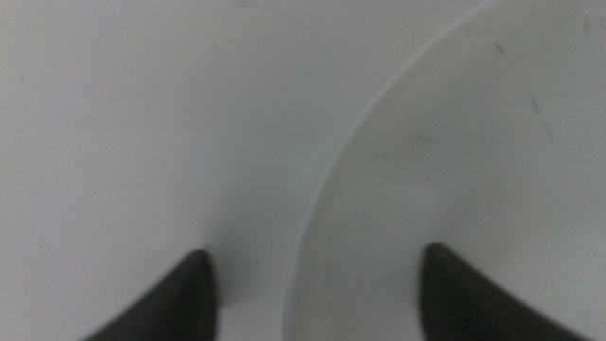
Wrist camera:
The forward distance from the fingertips along the approach axis to the white bowl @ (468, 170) is 1.8 cm.
The off-center distance of the white bowl from the gripper centerline is 4.4 cm to the right.
